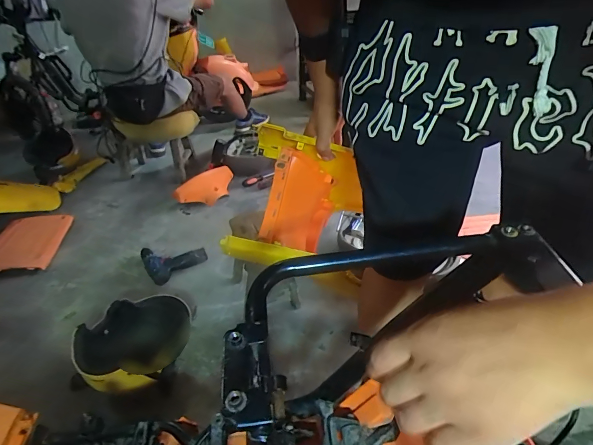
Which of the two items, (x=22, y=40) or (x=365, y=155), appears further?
(x=22, y=40)

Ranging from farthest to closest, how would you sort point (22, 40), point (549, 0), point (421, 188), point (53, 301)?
1. point (22, 40)
2. point (53, 301)
3. point (421, 188)
4. point (549, 0)

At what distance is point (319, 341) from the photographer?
38.24 inches

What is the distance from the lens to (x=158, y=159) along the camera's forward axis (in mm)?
2015

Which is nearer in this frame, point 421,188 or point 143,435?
point 421,188

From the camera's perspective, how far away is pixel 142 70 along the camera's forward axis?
54.66 inches

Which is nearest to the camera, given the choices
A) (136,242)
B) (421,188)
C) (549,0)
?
(549,0)

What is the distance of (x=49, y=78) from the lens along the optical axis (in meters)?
2.214

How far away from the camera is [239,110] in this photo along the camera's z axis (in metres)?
2.126

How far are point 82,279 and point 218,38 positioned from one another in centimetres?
194.0

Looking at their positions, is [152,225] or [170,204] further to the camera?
[170,204]

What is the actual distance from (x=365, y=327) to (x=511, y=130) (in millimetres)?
368

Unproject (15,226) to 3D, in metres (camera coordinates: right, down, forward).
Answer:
(-1.135, 0.015, 1.444)

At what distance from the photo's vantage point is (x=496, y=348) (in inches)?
8.29

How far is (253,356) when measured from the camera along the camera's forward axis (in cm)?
26.1

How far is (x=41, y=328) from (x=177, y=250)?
443mm

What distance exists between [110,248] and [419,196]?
3.889ft

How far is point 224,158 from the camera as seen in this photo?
1757 millimetres

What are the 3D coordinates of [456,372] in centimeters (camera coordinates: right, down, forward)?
(9.7, 9.1, 21.6)

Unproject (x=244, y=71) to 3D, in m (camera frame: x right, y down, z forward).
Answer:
(-0.324, -0.943, 2.235)

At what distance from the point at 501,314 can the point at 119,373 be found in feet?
2.466

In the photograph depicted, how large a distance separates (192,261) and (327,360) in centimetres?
58.0

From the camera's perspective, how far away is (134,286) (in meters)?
1.122
